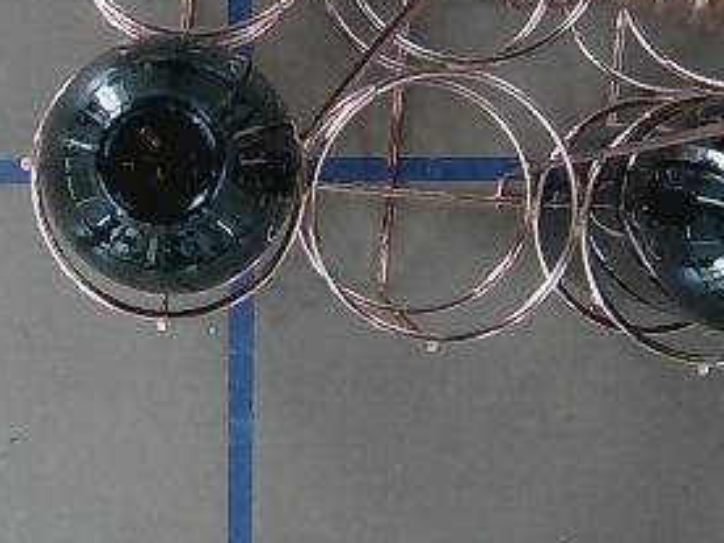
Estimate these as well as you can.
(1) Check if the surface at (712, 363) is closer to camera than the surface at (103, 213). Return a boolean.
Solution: False
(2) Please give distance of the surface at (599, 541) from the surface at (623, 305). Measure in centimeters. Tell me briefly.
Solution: Around 10.3 centimeters.
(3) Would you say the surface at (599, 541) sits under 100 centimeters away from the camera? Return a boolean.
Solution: True
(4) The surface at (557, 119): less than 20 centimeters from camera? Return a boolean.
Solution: False
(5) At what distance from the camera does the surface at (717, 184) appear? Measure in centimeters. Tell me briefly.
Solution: About 33.6 centimeters from the camera.
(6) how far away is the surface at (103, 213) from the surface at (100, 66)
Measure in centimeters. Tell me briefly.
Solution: roughly 4.6 centimeters
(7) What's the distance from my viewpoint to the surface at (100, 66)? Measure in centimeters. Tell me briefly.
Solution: Approximately 32.5 centimeters.
